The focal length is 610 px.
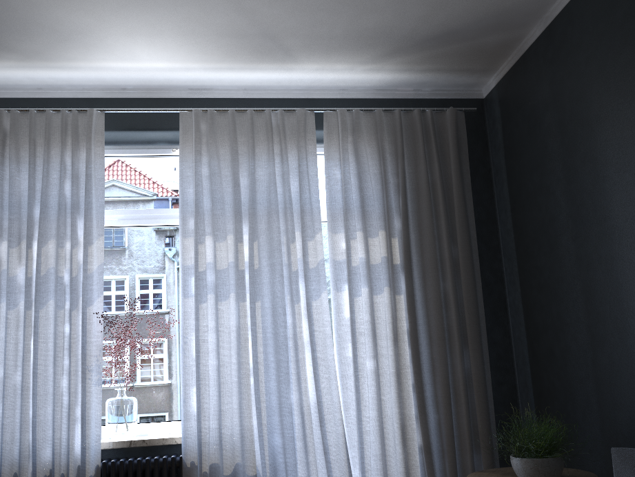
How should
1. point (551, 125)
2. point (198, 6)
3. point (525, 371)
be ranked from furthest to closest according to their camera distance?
point (525, 371) > point (551, 125) > point (198, 6)

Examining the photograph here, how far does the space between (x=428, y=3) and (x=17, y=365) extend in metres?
2.94

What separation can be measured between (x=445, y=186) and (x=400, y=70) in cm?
79

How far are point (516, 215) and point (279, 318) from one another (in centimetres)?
160

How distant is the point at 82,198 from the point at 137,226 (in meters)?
0.45

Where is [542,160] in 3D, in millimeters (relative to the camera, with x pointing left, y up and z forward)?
(-1274, 440, 3478)

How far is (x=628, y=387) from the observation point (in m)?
2.76

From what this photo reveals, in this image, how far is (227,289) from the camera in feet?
11.6

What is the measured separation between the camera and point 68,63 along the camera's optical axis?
11.8 feet

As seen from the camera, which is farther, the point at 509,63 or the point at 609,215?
the point at 509,63

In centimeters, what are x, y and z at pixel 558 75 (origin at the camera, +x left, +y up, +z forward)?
(-129, 87, 330)

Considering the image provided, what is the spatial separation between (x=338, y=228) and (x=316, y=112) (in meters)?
0.86

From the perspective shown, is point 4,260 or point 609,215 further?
point 4,260

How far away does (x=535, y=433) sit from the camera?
9.10 feet

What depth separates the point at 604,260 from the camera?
2.92 metres

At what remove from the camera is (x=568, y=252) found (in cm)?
323

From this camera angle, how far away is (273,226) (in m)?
3.64

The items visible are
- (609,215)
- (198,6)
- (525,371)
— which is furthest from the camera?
(525,371)

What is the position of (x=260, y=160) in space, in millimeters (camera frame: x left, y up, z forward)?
(353, 479, 3775)

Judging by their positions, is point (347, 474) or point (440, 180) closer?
point (347, 474)

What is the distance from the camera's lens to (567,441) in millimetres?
2796

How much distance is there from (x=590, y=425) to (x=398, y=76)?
2.35 metres

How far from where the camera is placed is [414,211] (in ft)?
12.6
